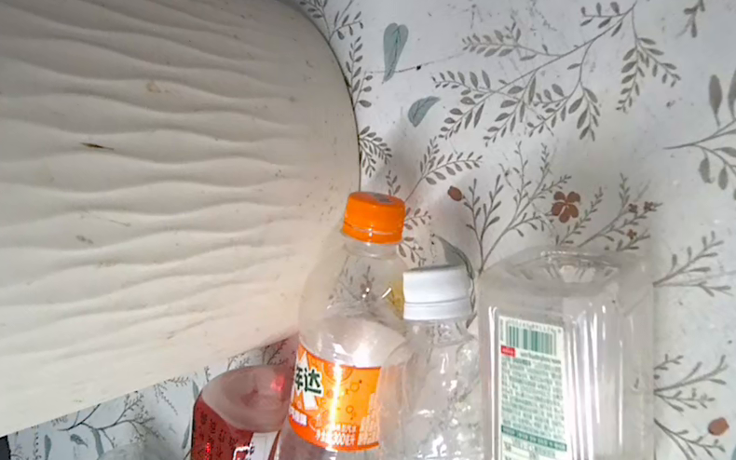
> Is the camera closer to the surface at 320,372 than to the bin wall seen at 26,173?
nope
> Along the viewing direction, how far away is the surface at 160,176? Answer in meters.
0.279 meters
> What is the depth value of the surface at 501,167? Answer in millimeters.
300 millimeters
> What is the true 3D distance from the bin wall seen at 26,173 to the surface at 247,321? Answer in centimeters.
14.4 centimeters
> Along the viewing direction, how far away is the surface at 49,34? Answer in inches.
9.9 inches
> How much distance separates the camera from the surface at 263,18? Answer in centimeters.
35.5 centimeters
